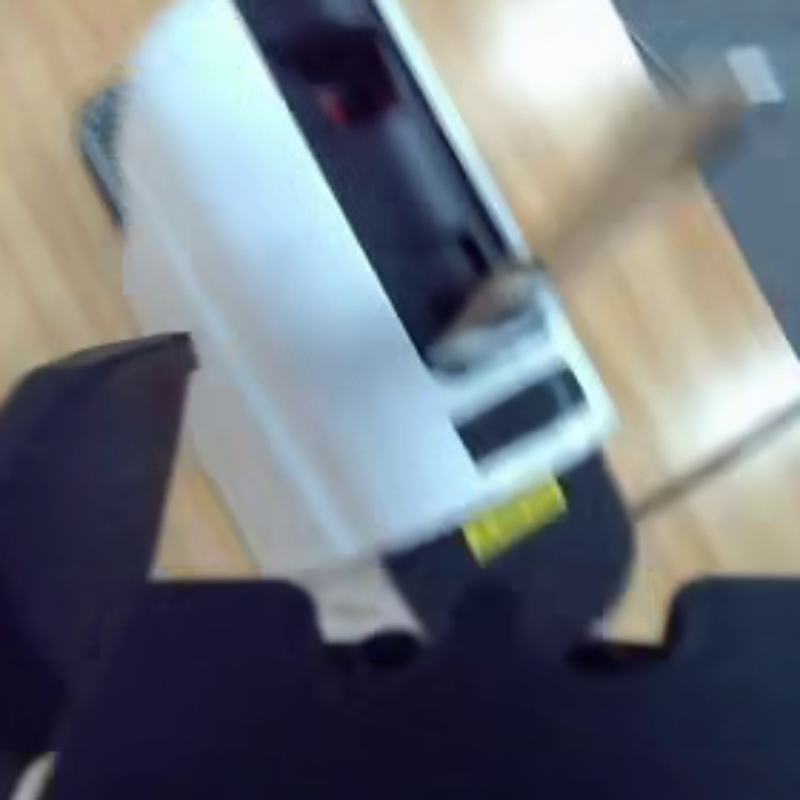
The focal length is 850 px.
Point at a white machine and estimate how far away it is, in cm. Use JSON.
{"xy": [315, 218], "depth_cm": 26.7}
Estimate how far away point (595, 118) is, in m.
0.611
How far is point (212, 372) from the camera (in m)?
0.346
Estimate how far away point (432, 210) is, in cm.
28.0
